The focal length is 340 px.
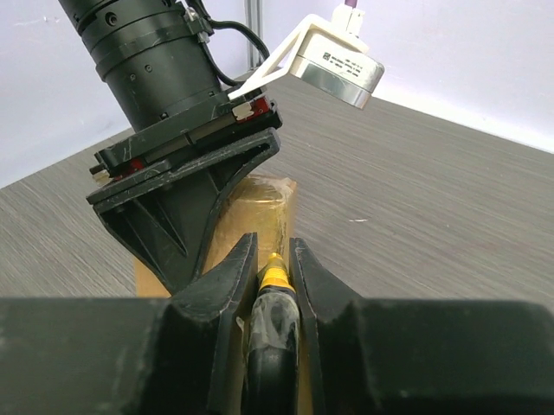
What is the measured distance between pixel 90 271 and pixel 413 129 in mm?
536

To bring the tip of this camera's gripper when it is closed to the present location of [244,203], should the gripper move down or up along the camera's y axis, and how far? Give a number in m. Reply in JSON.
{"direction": "up", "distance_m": 0.020}

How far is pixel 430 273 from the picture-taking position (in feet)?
1.213

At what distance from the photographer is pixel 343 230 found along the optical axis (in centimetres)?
41.6

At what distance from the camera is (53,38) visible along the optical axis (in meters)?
0.503

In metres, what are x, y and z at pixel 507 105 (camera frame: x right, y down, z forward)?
(0.394, -0.174, 0.576)

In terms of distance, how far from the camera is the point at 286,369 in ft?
0.236

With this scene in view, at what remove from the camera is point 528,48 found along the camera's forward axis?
0.520 m

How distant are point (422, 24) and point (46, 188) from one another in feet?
2.168

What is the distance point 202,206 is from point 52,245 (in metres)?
0.318

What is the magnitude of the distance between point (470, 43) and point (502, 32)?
0.046 metres

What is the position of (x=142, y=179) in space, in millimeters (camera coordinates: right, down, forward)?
(-66, -13, 164)

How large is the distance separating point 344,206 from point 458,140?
267 millimetres

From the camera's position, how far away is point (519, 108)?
0.568 metres

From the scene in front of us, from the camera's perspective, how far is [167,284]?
19.7cm

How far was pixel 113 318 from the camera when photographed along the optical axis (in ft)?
0.108

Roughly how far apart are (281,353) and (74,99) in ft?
2.084

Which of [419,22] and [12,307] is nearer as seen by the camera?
[12,307]

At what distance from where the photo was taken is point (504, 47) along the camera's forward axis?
536 mm

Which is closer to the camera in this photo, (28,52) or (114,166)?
(114,166)

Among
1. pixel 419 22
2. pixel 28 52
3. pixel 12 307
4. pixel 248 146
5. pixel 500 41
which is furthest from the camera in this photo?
pixel 419 22

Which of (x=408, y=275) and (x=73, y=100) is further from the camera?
(x=73, y=100)

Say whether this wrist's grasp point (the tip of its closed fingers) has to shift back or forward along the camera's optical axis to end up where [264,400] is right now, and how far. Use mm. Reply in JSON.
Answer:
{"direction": "back", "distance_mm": 79}

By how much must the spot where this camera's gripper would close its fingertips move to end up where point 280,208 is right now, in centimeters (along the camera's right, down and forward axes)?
(0.4, -1.7, 2.9)

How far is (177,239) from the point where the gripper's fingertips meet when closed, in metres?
0.065

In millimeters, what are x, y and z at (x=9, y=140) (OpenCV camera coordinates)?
(-414, -103, 517)

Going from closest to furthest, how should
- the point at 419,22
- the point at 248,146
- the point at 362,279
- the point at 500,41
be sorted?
the point at 248,146, the point at 362,279, the point at 500,41, the point at 419,22
